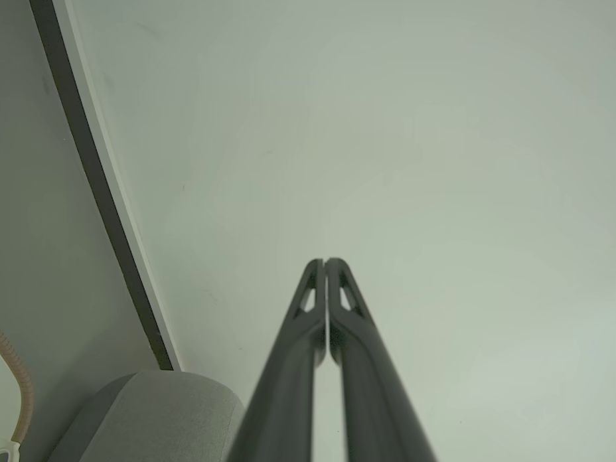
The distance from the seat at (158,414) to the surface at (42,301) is 29 cm.
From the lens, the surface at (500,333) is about 80 cm away.
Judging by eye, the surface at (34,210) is 55 cm from the camera.
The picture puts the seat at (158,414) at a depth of 58 cm.
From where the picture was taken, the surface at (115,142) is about 63 cm away.
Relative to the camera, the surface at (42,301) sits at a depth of 57 cm.
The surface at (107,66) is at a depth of 57 cm.
